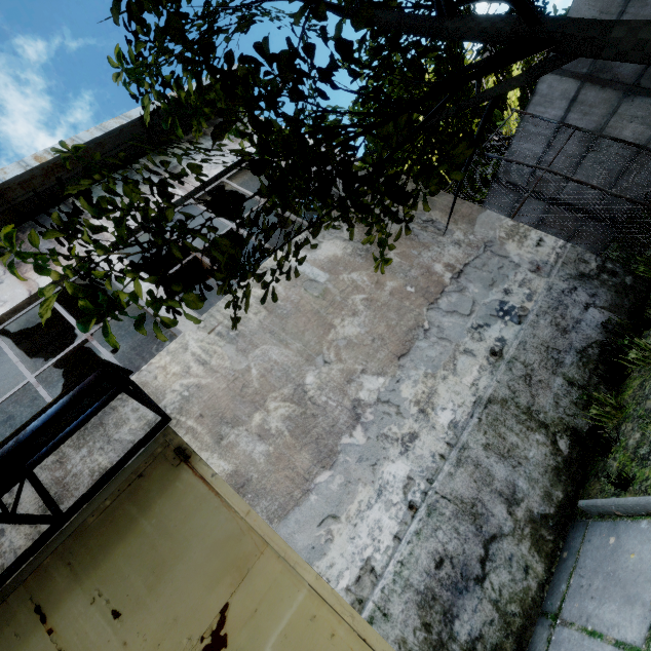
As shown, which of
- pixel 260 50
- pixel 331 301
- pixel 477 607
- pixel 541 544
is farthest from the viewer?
pixel 331 301

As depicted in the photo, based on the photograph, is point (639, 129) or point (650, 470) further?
point (639, 129)

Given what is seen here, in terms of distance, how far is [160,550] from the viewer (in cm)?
353

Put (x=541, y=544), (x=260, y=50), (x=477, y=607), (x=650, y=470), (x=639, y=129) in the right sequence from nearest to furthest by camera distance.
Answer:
(x=260, y=50), (x=650, y=470), (x=477, y=607), (x=541, y=544), (x=639, y=129)

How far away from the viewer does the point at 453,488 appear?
3810 mm

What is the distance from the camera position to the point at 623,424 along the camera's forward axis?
380 cm

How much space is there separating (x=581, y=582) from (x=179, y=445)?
14.4ft

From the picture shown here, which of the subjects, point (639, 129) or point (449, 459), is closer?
point (449, 459)

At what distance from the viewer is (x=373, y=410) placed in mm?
4318

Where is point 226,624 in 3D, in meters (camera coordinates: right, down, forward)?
(-0.97, 2.93, 3.20)

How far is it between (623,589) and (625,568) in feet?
0.57

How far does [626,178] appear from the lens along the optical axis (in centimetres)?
824

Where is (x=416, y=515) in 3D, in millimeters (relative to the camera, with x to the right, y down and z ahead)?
(1018, 2131, 3672)

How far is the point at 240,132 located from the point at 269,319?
8.24ft

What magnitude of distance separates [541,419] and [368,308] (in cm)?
274

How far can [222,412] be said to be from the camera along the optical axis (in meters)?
4.35

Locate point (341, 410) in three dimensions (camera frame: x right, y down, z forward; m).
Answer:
(0.21, 1.12, 4.33)

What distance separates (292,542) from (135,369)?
9.62 m

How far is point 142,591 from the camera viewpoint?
335 centimetres

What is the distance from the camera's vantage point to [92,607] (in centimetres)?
329

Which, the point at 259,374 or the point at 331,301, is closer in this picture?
the point at 259,374

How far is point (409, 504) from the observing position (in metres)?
3.73

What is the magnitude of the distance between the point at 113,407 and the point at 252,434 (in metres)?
1.96
